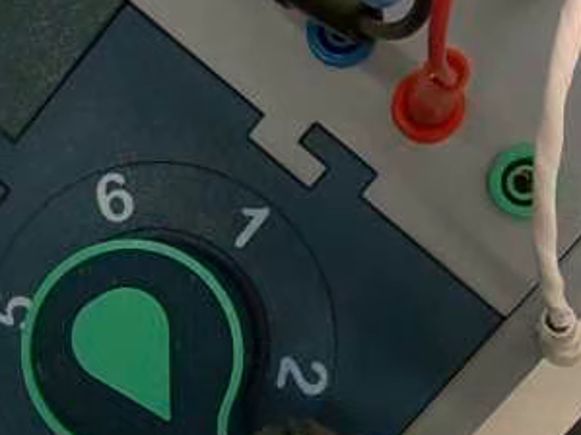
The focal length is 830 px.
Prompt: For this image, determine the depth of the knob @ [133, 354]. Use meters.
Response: The camera is 0.147 m from the knob @ [133, 354].

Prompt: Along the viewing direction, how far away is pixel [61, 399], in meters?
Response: Approximately 0.148 m.

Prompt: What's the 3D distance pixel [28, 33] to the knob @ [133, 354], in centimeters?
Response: About 7.1 cm.

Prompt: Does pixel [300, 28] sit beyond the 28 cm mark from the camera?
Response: Nope

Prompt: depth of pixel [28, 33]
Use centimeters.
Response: It's 17.1 cm away.

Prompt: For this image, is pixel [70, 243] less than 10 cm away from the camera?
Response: Nope

